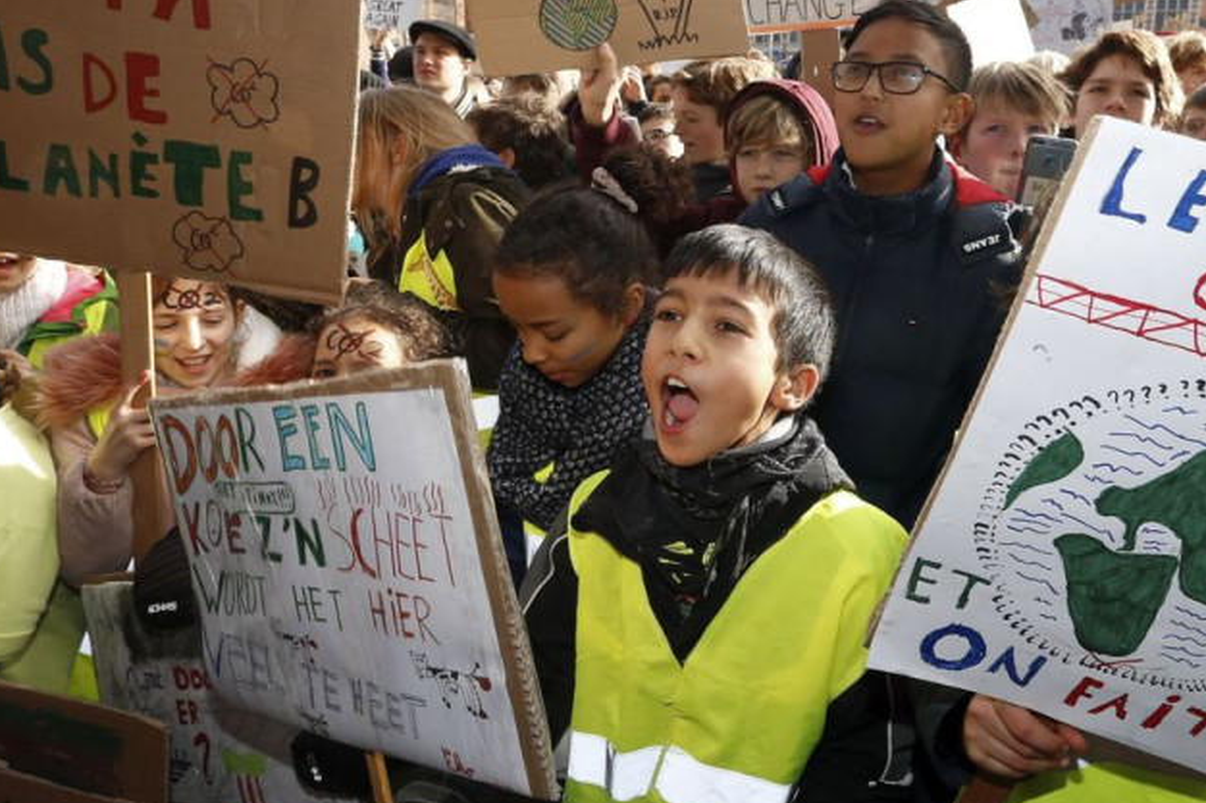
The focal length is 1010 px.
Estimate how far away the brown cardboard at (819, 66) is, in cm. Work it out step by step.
Endpoints: (826, 27), (825, 100)
Real span ≈ 30.1 cm
Apparent span = sqrt((826 - 825)^2 + (100 - 27)^2) = 73 px
Depth = focal length * real span / apparent span = 1010 * 30.1 / 73 = 416.5 cm
